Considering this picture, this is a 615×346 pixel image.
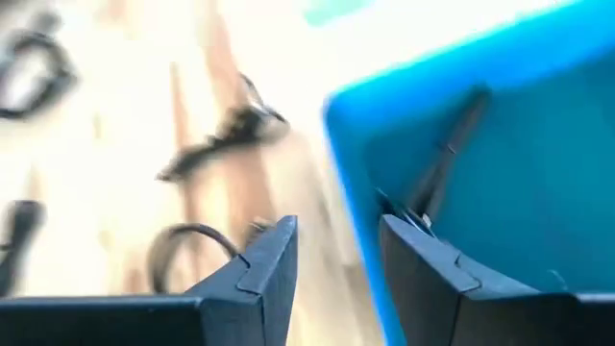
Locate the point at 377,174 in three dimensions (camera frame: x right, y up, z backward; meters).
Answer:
(0.049, -0.001, -0.242)

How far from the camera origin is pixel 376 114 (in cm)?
22.6

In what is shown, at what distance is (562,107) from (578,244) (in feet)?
0.306

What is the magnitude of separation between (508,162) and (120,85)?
390 millimetres

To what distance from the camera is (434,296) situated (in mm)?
68

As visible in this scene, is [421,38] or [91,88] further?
[91,88]

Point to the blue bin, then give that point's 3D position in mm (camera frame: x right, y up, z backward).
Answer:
[538,192], at (152, -13, -208)

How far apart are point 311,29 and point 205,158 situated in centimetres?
15.6

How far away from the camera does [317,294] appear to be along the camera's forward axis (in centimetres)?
23.9

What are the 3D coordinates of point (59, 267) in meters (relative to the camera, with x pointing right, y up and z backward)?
(-0.265, -0.098, -0.320)

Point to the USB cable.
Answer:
[447, 169]

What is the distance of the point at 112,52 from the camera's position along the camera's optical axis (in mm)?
364

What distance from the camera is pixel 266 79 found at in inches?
11.53

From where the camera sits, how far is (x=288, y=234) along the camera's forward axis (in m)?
0.087

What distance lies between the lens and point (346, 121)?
8.64 inches

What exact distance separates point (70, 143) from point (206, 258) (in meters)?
0.228

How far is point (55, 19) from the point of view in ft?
1.345

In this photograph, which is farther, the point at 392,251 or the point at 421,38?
the point at 421,38

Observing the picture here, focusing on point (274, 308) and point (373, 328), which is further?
point (373, 328)
